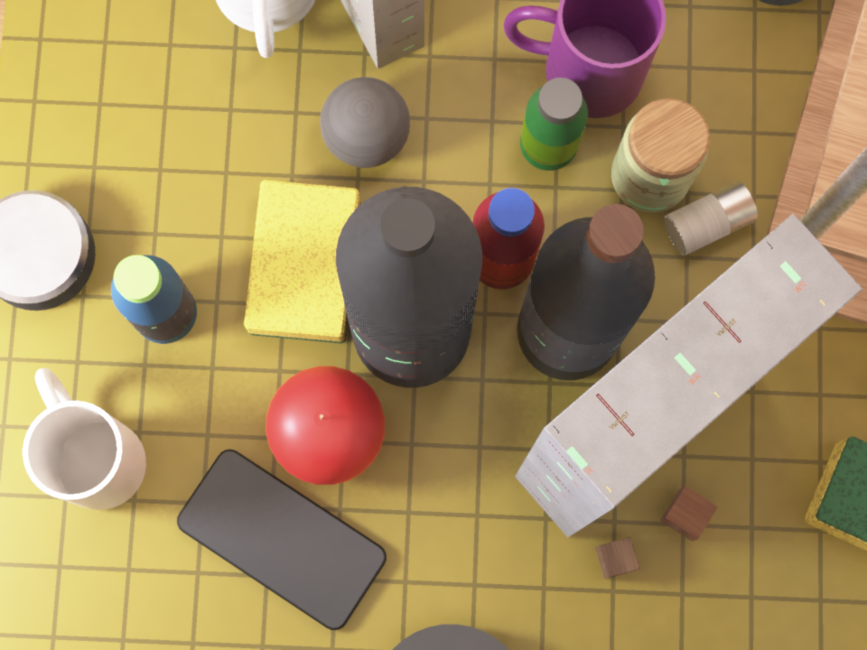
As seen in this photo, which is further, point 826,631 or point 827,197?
point 826,631

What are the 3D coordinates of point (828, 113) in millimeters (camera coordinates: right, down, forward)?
(299, -160, 1203)

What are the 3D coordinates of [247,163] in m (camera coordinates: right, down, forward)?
(-0.141, -0.122, 1.204)

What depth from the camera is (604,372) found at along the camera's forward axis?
3.857 feet

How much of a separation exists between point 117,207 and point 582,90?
358 mm

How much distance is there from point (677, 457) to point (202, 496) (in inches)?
13.66

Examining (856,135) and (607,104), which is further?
(607,104)

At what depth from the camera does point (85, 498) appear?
3.508ft

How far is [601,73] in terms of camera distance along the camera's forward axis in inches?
43.98

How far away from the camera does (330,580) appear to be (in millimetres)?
1137

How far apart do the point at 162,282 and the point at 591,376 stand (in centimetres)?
32.2

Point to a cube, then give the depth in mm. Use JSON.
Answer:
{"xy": [617, 558], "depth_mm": 1126}

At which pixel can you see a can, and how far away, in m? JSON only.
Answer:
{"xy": [42, 251], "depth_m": 1.154}

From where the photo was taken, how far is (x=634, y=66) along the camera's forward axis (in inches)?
43.74

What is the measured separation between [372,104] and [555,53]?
0.452ft

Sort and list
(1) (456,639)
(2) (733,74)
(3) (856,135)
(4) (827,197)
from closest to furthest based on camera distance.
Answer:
(4) (827,197) < (3) (856,135) < (1) (456,639) < (2) (733,74)

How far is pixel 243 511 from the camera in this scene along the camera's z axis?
1146mm

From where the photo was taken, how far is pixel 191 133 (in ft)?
3.964

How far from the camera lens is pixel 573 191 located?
1.201 meters
